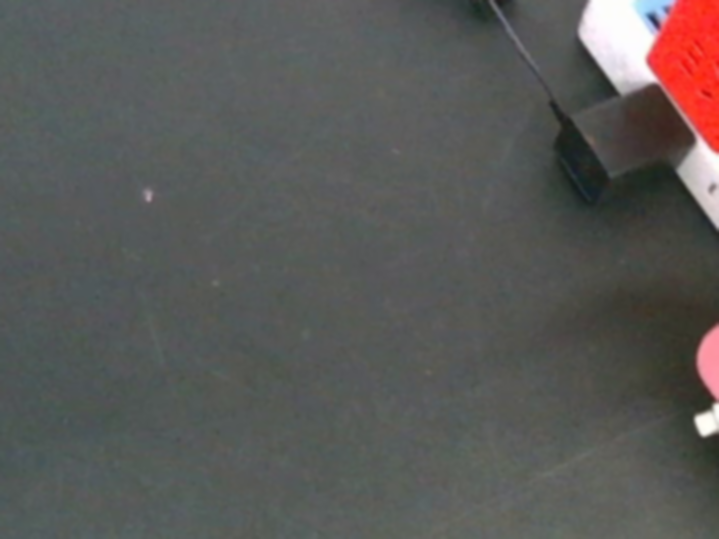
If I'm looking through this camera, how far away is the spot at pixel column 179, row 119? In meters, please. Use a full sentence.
Seen from the camera, the spot at pixel column 179, row 119 lies at a depth of 0.363 metres.
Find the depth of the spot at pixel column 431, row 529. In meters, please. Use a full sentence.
The spot at pixel column 431, row 529 is at a depth of 0.289 metres.
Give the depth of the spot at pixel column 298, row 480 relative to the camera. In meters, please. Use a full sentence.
The estimated depth of the spot at pixel column 298, row 480 from the camera is 0.296 metres.
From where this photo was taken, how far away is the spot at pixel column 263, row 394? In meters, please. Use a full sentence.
From the viewpoint of this photo, the spot at pixel column 263, row 394 is 0.310 metres away.
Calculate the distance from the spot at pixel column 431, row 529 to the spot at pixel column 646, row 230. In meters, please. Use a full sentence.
The spot at pixel column 431, row 529 and the spot at pixel column 646, row 230 are 0.164 metres apart.
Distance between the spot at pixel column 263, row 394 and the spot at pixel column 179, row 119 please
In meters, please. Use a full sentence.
The 3D distance between the spot at pixel column 263, row 394 and the spot at pixel column 179, row 119 comes to 0.129 metres.
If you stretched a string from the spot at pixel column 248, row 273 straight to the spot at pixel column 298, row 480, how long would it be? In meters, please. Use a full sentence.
The spot at pixel column 248, row 273 and the spot at pixel column 298, row 480 are 0.086 metres apart.
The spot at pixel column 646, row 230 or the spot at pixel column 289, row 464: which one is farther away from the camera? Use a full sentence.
For the spot at pixel column 646, row 230 versus the spot at pixel column 289, row 464, the deeper object is the spot at pixel column 646, row 230.
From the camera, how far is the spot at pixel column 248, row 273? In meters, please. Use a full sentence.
The range from the camera to the spot at pixel column 248, row 273 is 0.332 metres.
